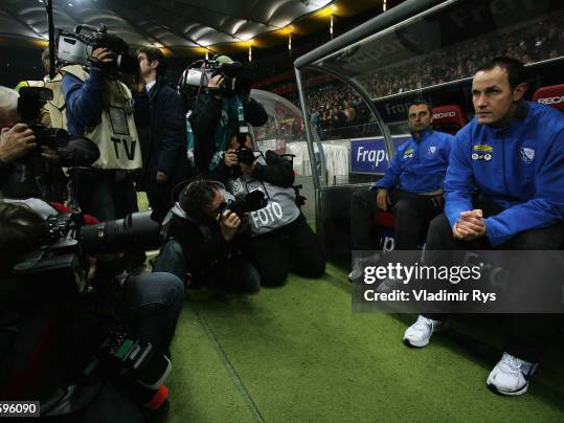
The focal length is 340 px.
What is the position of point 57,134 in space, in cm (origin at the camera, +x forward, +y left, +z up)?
(142, 92, 31)

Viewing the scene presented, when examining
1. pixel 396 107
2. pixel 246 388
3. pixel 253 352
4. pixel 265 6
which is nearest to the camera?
pixel 246 388

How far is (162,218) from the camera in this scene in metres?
2.48

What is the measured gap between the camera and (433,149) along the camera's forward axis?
8.11 feet

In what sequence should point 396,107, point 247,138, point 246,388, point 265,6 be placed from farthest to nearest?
point 265,6, point 396,107, point 247,138, point 246,388

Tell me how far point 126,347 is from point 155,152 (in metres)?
1.83

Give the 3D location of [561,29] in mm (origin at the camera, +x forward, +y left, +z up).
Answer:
(3287, -2797, 1816)

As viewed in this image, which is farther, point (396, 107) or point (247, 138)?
point (396, 107)

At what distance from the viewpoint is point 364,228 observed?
259 centimetres

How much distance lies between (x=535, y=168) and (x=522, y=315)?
0.66m

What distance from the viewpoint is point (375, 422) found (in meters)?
1.22

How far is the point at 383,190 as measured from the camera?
2.58 m

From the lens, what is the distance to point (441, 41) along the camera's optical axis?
369 centimetres

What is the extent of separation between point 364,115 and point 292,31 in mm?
12790

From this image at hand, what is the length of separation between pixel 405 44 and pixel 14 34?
1797 cm

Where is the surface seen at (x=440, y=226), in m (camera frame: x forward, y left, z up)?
(1.72, -0.82, -0.08)

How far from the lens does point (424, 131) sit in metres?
2.54

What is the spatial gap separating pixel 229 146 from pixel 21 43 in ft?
60.0

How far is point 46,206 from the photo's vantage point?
1.12m

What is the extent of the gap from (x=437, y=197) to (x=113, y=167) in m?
2.12

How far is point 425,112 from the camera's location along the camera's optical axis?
2.51 m

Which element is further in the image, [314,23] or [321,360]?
[314,23]

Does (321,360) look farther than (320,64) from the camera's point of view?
No
